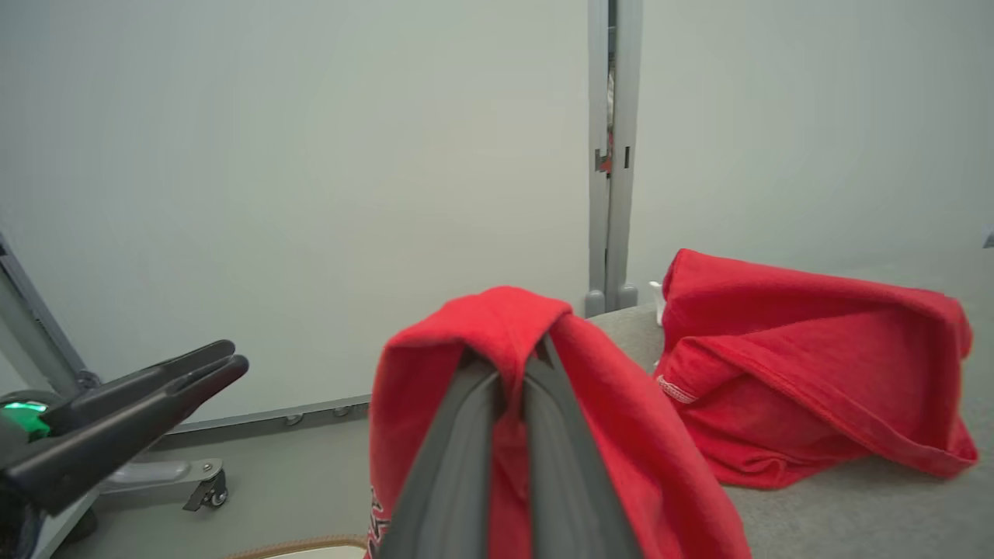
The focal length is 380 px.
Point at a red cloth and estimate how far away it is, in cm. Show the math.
Position in the image: (809, 367)
Opposite edges: (804, 477), (834, 277)
Size in the image = sqrt((834 - 804)^2 + (477 - 277)^2) = 202 px
Physical size: about 12.6 cm
Depth = focal length * physical size / size in the image = 380 * 12.6 / 202 = 23.7 cm
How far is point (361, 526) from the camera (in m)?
0.598
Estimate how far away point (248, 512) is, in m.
0.640
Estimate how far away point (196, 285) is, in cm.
62.9
